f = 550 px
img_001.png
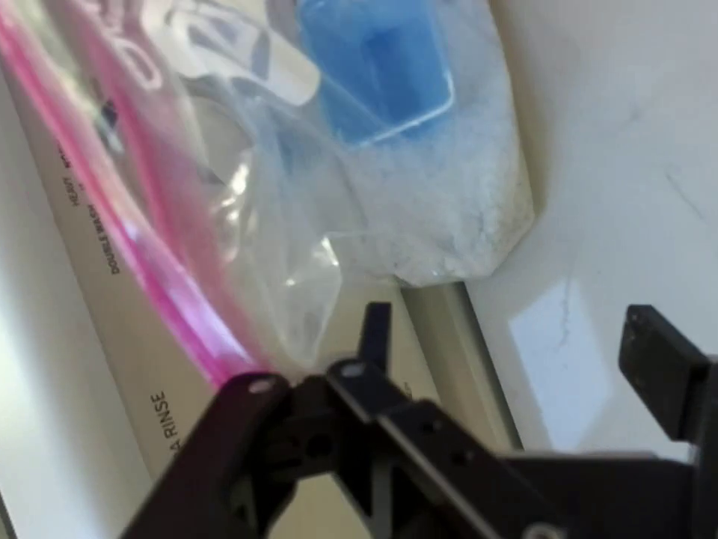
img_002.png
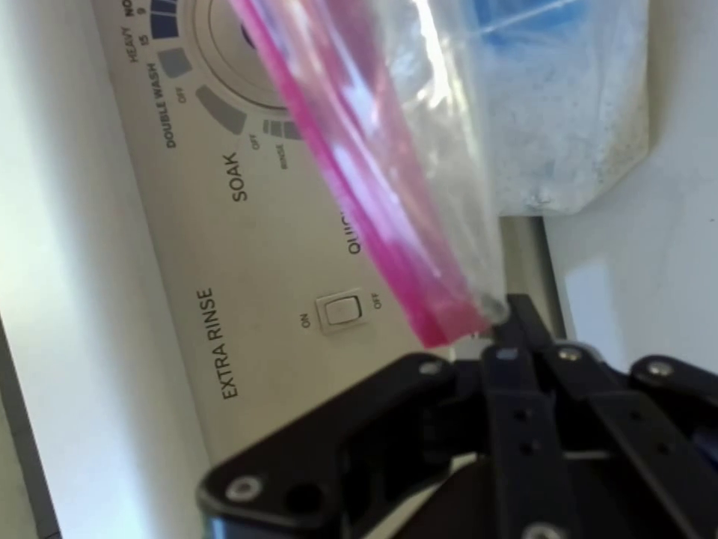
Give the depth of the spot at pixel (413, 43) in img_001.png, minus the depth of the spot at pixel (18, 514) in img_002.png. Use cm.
-10.1cm.
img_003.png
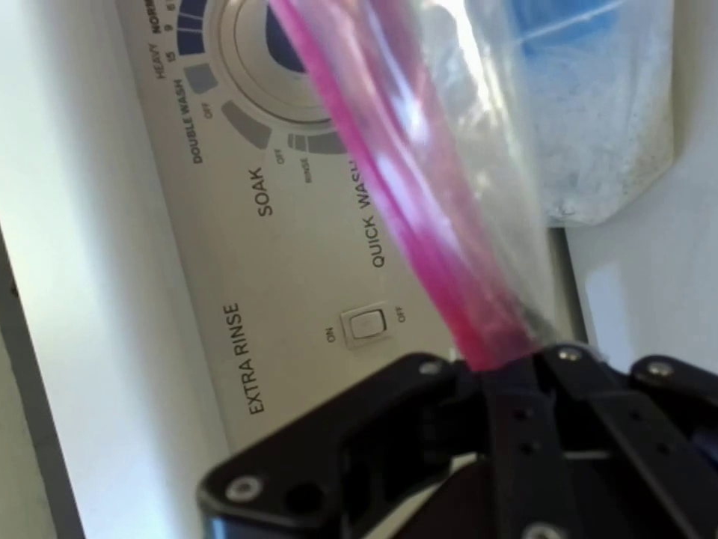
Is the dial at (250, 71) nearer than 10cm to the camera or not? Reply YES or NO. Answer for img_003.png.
NO.
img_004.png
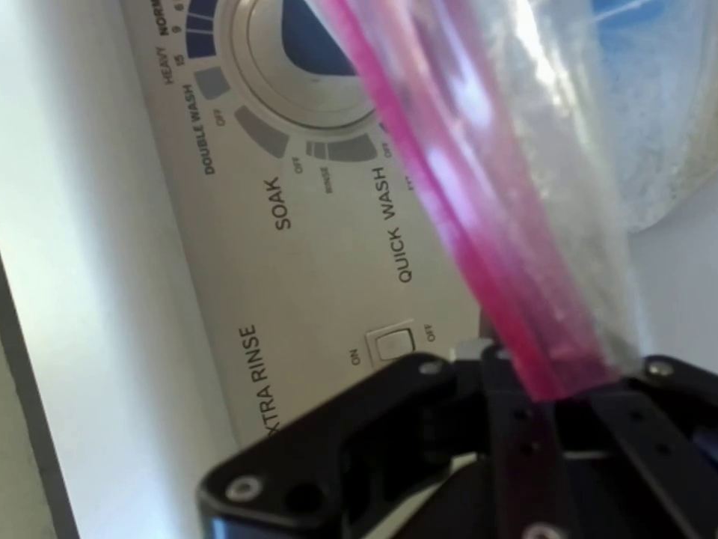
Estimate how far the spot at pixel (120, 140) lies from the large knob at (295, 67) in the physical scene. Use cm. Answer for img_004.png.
6.7cm.
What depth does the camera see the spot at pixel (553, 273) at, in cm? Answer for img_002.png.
28.3cm.
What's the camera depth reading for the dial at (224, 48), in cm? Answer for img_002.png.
22.4cm.
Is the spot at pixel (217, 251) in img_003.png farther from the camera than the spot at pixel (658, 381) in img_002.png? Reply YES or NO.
YES.
